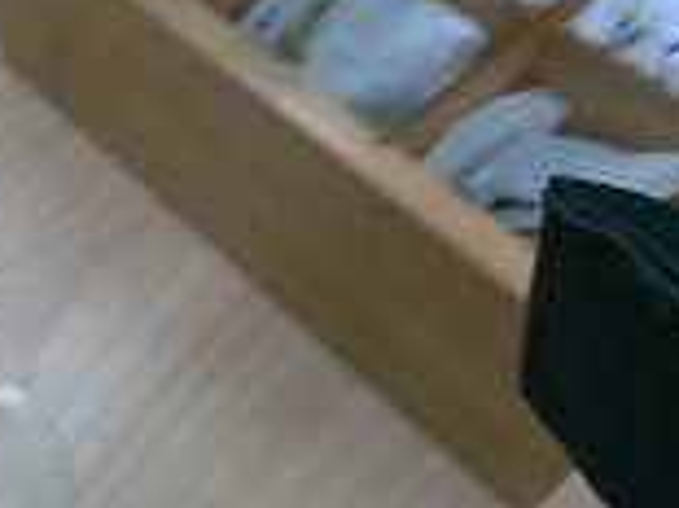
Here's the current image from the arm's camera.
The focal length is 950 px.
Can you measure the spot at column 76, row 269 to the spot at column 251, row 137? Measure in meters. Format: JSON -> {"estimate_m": 0.075}
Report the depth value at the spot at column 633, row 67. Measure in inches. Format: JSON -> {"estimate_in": 10.2}
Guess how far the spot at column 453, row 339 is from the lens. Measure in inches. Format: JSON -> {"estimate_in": 9.3}
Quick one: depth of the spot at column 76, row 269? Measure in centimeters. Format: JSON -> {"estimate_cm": 28.2}
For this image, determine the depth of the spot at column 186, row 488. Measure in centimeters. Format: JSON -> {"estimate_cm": 25.0}
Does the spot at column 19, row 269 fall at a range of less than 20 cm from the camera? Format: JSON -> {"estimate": false}
